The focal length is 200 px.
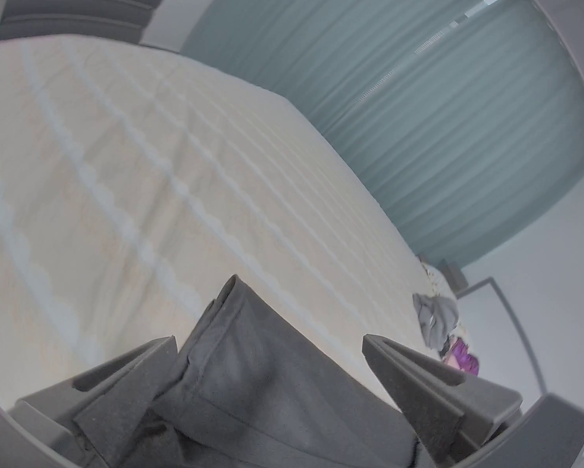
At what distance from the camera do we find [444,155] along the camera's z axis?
4.175 ft

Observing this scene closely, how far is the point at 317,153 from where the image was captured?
2.424ft

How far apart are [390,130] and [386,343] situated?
1.62 metres

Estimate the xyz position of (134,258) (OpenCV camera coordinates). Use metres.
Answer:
(-0.116, 0.017, 0.123)

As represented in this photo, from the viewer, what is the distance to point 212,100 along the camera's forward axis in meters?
0.37

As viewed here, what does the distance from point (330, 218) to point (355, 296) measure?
179 mm

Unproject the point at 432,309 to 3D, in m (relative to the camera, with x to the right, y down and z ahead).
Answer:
(0.485, 0.251, 0.597)

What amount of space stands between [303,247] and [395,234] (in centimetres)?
97.8

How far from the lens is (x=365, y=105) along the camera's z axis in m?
1.29

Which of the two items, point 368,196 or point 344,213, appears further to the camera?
point 368,196

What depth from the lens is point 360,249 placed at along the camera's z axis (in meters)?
0.48

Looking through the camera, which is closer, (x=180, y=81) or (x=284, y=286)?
(x=284, y=286)

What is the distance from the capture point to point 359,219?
0.63 meters

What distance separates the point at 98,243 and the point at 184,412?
128mm

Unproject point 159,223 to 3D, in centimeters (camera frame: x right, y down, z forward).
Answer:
(-11.3, -1.0, 15.3)

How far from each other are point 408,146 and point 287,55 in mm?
1116

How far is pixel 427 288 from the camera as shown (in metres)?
1.03

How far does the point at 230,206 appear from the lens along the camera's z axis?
0.757 ft

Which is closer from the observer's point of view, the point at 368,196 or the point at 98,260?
the point at 98,260

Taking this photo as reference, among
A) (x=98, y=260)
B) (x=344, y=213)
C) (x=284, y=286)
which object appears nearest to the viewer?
(x=98, y=260)

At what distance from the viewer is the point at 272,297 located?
204mm

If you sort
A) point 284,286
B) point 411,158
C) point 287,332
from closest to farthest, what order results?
1. point 287,332
2. point 284,286
3. point 411,158

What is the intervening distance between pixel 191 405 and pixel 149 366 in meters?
0.06
